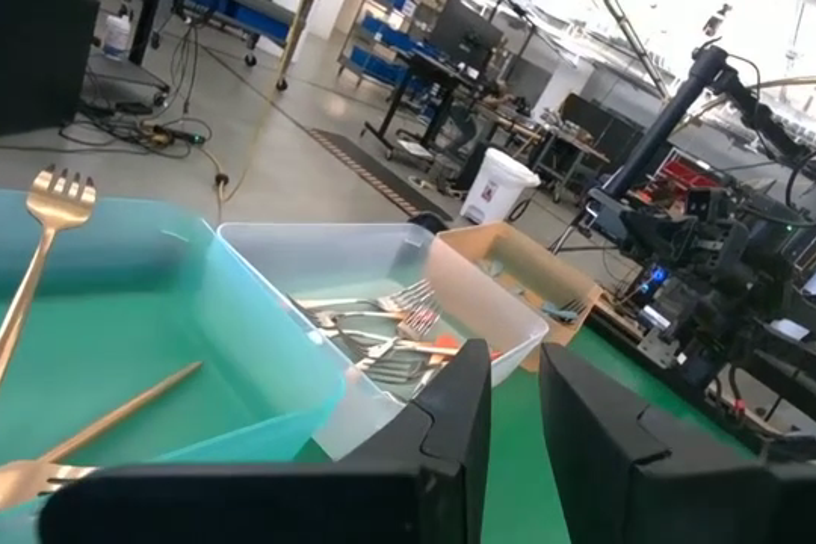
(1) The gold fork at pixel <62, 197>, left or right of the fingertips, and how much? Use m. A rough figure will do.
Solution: left 0.23
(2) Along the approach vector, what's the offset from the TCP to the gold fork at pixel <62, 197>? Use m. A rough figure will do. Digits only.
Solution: 0.16
